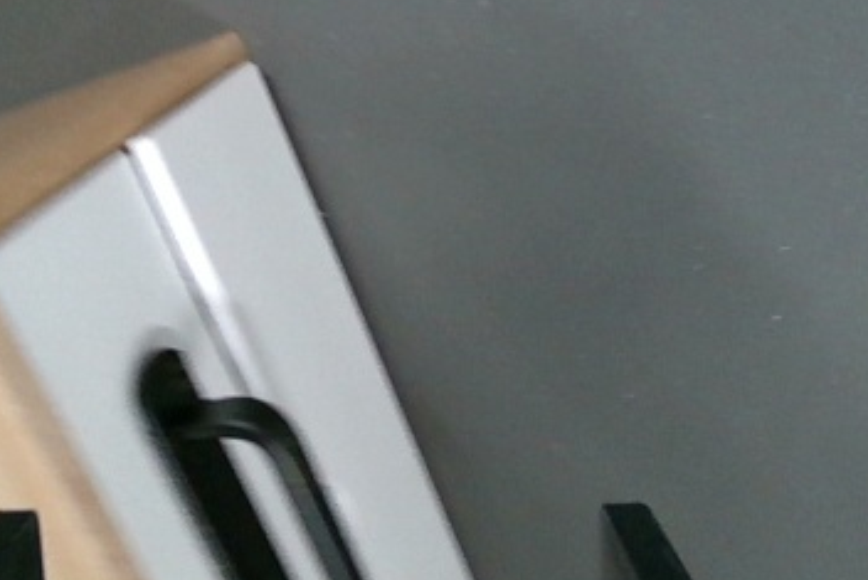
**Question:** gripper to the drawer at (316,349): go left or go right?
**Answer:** left

